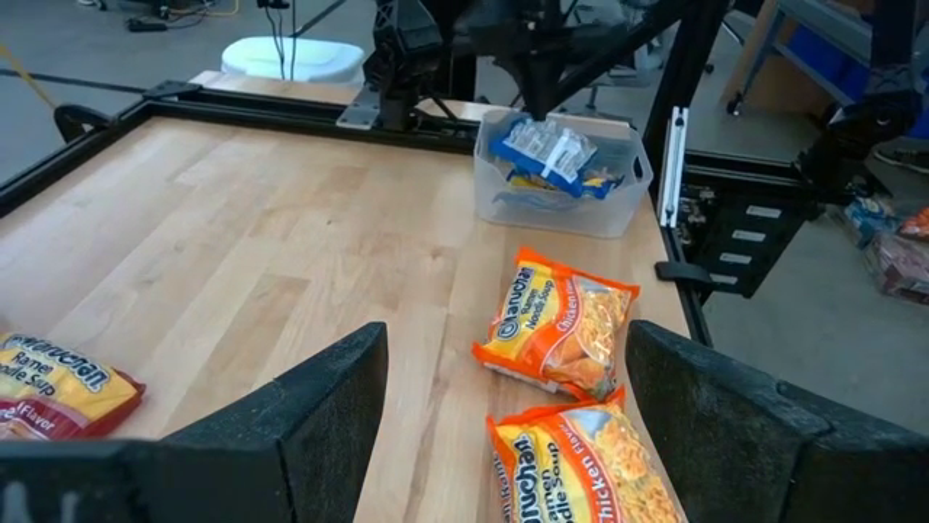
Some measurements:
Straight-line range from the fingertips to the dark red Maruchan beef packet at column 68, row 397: 0.359 m.
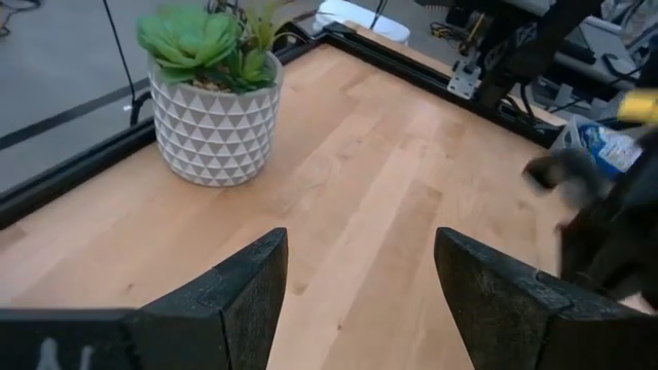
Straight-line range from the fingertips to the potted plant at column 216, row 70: 0.258 m.
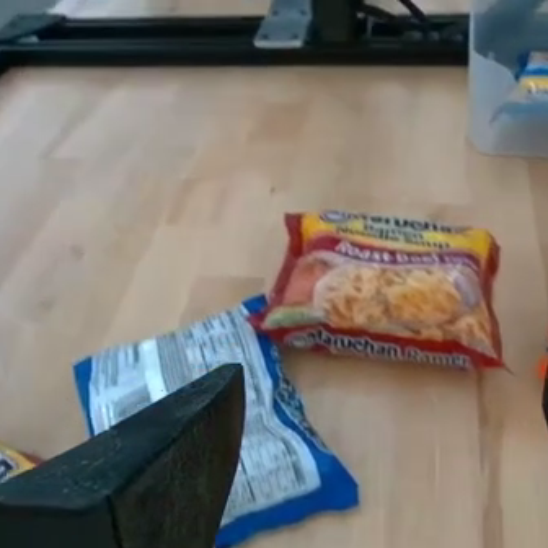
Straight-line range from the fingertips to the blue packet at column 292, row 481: 0.154 m.
